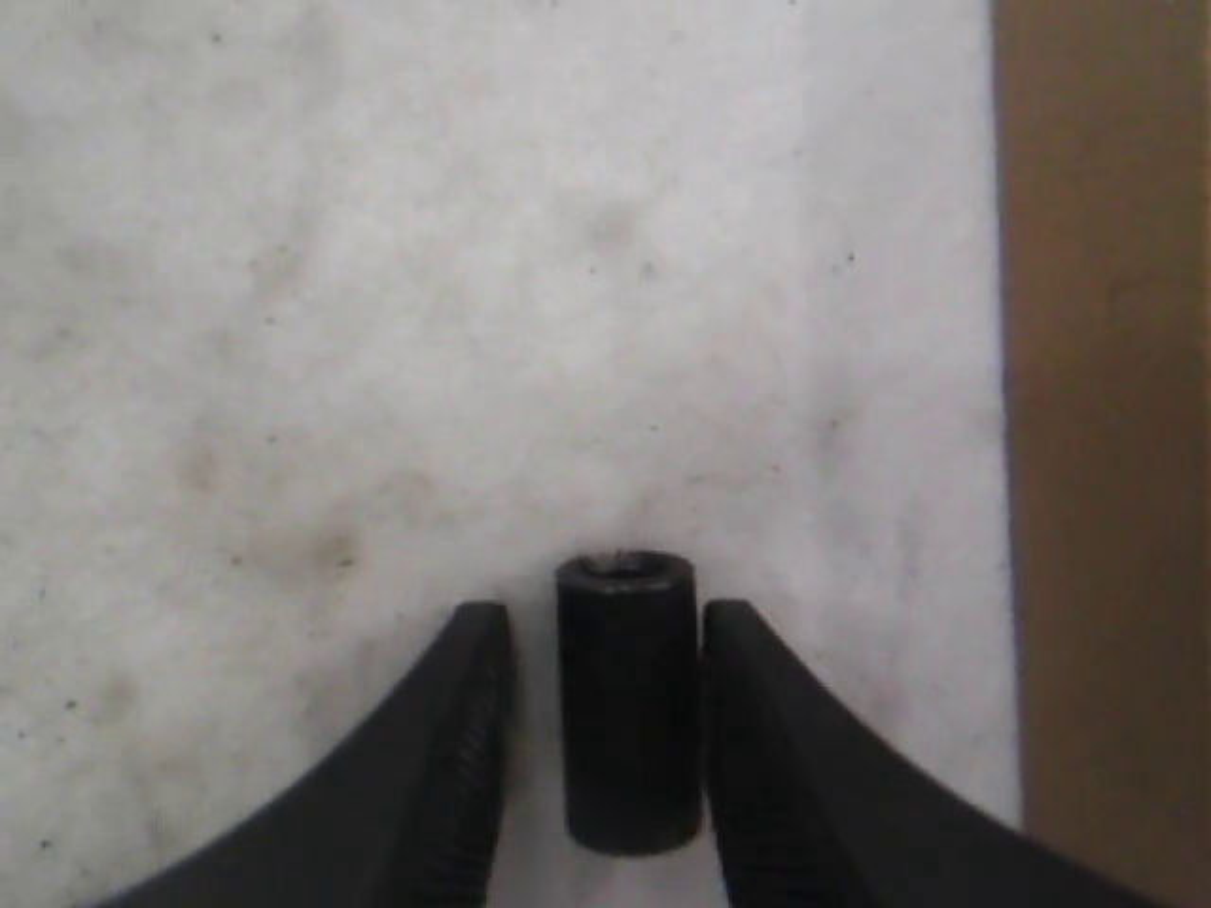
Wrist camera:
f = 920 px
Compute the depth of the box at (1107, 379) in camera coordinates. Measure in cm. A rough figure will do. 11 centimeters.
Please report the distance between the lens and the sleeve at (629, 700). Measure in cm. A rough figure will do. 11 centimeters.
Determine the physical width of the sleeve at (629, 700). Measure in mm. 17 millimeters.
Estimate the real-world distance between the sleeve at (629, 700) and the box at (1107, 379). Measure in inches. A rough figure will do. 3 inches.
